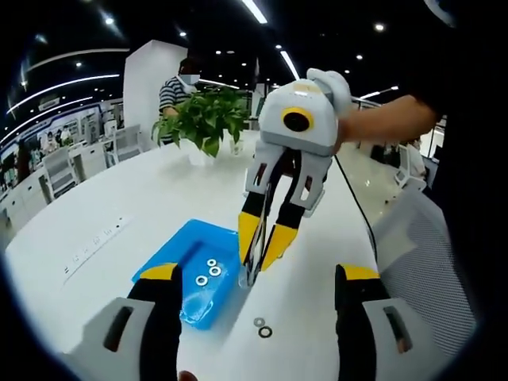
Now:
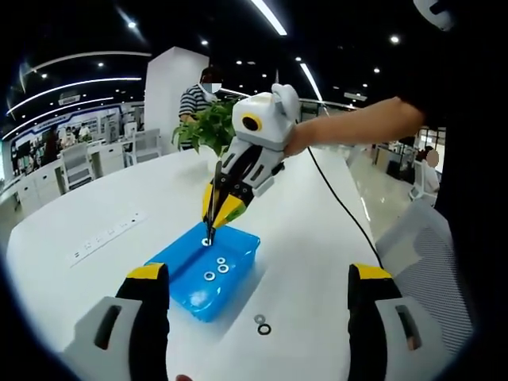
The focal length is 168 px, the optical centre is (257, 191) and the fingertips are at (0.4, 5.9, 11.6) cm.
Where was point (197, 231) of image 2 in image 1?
[184, 232]
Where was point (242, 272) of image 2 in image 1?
[234, 274]
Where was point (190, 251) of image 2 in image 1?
[180, 254]
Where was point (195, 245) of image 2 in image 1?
[184, 247]
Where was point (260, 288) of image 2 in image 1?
[256, 290]
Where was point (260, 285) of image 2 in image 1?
[255, 287]
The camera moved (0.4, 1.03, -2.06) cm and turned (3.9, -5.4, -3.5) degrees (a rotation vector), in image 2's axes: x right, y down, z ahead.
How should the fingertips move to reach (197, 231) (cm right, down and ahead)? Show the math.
Same point in image 1: (184, 232)
Lens distortion: small
With the camera's turn undone = (184, 232) rotated by (-3.9, 5.4, 3.5) degrees = (198, 239)
Parallax in y = 239 − 231 = 8 px, too small to triangulate
Estimated depth ≈ 29.5 cm
Right of the camera ≈ -11.3 cm
Down from the camera ≈ 7.5 cm
From the fingertips = (right, down, depth) − fingertips = (-11.3, 7.5, 29.5) − (0.4, 5.9, 11.6) = (-11.7, 1.6, 17.9) cm
Would the fingertips close on that exact spot? no
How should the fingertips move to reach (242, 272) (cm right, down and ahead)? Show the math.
Same point in image 1: (234, 274)
Lens distortion: small
With the camera's turn undone = (234, 274) rotated by (-3.9, 5.4, 3.5) degrees = (244, 287)
Parallax in y = 287 − 272 = 15 px
Pixels from centre = 287 − 191 = 96 px
Depth = (focal length × move down − pixels from centre × move ahead) / parallax = (168 × 1.03 − 96 × (-2.06)) / 15 = (173.04 − (-197.76)) / 15 = 370.8 / 15 = 24.7 cm
Right of the camera ≈ -2.4 cm
Down from the camera ≈ 13.1 cm
From the fingertips = (right, down, depth) − fingertips = (-2.4, 13.1, 24.7) − (0.4, 5.9, 11.6) = (-2.8, 7.2, 13.1) cm
Would the fingertips close on that exact spot? no
